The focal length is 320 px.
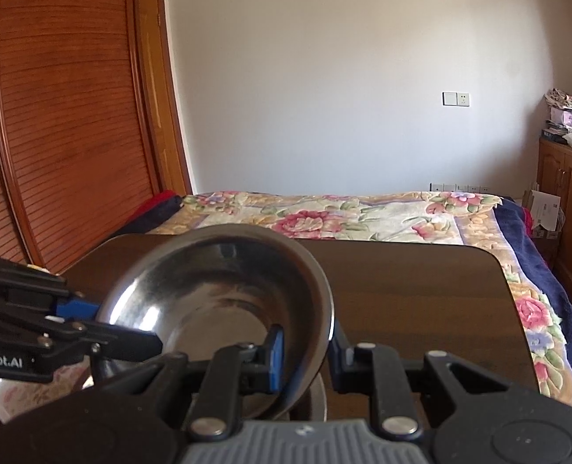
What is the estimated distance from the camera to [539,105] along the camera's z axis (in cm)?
145.5

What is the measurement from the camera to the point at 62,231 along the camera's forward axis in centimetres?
94.0

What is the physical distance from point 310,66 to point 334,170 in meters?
0.723

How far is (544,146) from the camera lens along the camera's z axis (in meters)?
1.462

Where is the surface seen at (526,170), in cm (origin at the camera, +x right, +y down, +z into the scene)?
(153.5, -43.6, 164.6)

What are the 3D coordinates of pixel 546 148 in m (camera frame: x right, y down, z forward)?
(1.553, -0.547, 1.442)

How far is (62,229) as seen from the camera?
0.940 metres

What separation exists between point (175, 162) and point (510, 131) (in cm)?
232.6

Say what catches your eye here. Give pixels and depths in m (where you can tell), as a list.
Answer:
- white dish (1, 393)
- flowered bed (348, 222): 1.175 m

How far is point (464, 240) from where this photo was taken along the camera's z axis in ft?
3.043

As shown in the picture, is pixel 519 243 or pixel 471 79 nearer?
pixel 519 243

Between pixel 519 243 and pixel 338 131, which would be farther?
pixel 338 131

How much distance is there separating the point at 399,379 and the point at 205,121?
2.456 metres

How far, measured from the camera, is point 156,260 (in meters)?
0.180

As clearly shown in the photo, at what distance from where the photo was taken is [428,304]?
0.291 m

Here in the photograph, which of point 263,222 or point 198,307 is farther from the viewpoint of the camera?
point 263,222

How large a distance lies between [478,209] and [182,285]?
3.980ft

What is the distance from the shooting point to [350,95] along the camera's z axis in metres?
1.893
